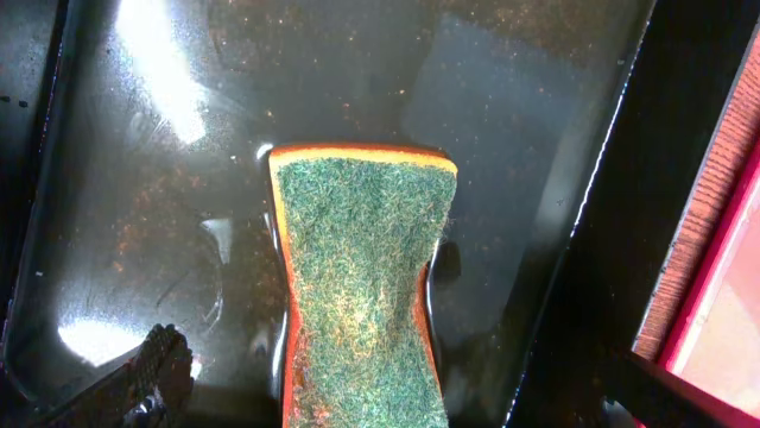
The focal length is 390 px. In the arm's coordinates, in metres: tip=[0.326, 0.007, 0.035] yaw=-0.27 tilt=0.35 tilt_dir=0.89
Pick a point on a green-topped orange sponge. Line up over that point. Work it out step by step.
Green-topped orange sponge: at (362, 274)
Where the gripper would land: (367, 315)
Error right in the picture ≈ -0.002 m
Error up in the picture ≈ 0.013 m
Picture right, in the arm's axes = (cos(yaw), sin(yaw)) = (cos(-0.27), sin(-0.27)) = (0.964, -0.267)
Picture up, in the arm's axes = (-sin(yaw), cos(yaw)) = (0.267, 0.964)
Move = error right × picture right + error up × picture up = -0.002 × (0.964, -0.267) + 0.013 × (0.267, 0.964) = (0.002, 0.013) m
New position = tip + move = (0.326, 0.007) + (0.002, 0.013) = (0.328, 0.020) m
Distance to move = √(0.002² + 0.013²) = 0.013 m
Lined up before moving (within 0.02 m)? 0.013 < 0.02, so yes
